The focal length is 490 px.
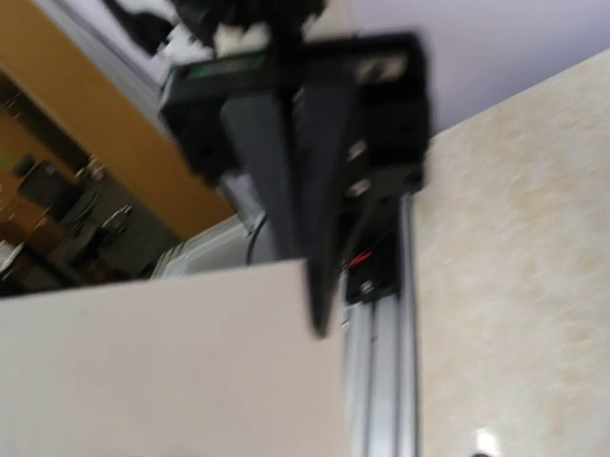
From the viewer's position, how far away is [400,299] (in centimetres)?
49.5

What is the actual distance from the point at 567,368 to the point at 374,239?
285 millimetres

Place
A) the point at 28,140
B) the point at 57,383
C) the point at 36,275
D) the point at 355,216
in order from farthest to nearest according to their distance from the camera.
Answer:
1. the point at 28,140
2. the point at 36,275
3. the point at 355,216
4. the point at 57,383

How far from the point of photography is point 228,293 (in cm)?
12.2

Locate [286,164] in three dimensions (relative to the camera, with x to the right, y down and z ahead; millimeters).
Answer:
(-4, -20, 148)

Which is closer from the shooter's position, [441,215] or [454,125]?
[441,215]

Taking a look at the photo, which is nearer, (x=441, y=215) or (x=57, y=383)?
(x=57, y=383)

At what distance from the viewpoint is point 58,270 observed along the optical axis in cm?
321.7

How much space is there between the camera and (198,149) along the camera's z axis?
0.621 feet

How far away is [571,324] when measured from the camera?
34.9cm

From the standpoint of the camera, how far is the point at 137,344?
103mm

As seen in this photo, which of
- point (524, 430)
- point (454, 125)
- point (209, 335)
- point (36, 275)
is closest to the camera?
point (209, 335)

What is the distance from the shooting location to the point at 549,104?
0.554 m

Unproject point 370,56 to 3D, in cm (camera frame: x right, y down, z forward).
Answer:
(2.5, -6.1, 16.6)

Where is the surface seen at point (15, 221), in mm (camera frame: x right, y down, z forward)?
(-3128, -82, 4883)

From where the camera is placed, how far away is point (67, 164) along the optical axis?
5062mm

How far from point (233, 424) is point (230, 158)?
4.55 inches

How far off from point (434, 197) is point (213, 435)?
514 mm

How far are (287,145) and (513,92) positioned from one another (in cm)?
61.7

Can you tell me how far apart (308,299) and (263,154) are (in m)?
0.047

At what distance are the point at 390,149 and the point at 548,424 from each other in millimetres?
249

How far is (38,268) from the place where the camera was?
365.6 centimetres

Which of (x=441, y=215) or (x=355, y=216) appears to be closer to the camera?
(x=355, y=216)
